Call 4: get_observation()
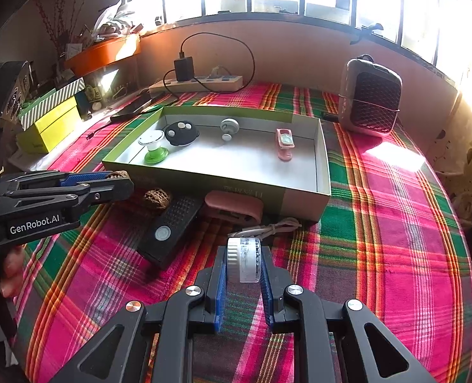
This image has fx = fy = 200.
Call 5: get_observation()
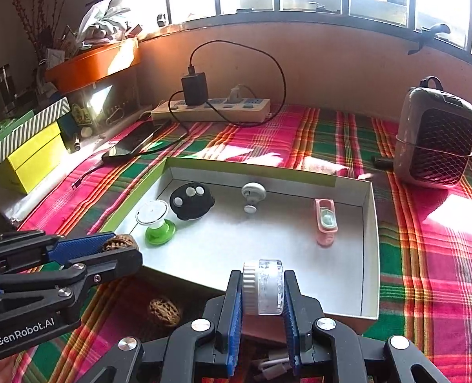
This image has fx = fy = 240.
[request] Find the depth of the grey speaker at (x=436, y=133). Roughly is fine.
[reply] roughly 8 in
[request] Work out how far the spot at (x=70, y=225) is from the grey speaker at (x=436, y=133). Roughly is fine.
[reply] roughly 19 in
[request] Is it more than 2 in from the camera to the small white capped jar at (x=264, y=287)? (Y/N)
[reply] Y
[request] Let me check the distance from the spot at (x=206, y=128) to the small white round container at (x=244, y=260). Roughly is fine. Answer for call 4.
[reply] roughly 9 in
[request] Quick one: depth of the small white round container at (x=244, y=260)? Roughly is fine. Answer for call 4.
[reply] roughly 4 in
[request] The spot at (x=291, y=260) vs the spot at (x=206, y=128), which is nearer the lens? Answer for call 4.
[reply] the spot at (x=291, y=260)
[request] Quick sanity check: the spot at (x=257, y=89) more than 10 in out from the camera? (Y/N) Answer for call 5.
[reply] Y
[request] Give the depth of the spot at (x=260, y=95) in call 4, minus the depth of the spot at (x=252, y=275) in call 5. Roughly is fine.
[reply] 12 in
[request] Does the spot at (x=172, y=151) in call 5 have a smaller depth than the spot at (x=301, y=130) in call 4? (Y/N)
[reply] N
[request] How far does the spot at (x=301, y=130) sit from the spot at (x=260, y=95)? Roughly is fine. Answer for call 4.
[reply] roughly 8 in
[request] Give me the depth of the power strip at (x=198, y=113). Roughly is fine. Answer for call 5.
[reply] roughly 18 in
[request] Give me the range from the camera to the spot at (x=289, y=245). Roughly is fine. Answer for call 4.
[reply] roughly 6 in
